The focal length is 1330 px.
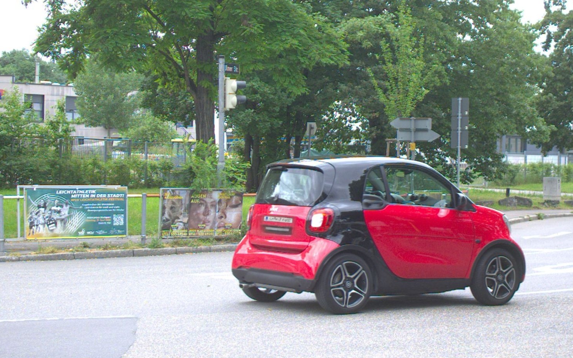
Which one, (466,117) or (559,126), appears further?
(559,126)

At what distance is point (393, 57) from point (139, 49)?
2014cm

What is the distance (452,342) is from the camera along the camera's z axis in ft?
35.9

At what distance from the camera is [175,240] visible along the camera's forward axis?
951 inches

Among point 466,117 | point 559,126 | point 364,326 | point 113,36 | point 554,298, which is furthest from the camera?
point 559,126

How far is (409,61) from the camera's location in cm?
4319

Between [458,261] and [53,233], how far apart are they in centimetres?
1134

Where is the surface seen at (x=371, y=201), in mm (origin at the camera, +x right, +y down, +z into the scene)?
(811, 217, 12747)

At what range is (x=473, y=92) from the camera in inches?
2020

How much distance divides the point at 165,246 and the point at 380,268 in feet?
37.0

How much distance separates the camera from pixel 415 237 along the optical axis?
1298cm

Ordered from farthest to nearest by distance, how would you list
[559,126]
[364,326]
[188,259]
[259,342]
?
[559,126], [188,259], [364,326], [259,342]

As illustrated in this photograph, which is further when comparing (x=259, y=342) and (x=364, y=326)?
(x=364, y=326)

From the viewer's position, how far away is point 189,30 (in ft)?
96.9

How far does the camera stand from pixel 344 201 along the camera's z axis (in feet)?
41.7

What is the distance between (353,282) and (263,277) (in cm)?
85

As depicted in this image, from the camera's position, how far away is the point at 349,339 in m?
11.0

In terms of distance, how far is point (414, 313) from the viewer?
1298 cm

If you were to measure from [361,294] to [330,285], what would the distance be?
33cm

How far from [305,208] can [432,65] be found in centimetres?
3110

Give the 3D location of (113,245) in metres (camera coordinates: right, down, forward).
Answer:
(-3.02, 1.16, 23.23)

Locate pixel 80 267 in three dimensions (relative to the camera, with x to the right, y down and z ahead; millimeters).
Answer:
(-3082, 1315, 19945)

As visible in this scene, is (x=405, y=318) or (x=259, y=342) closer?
(x=259, y=342)
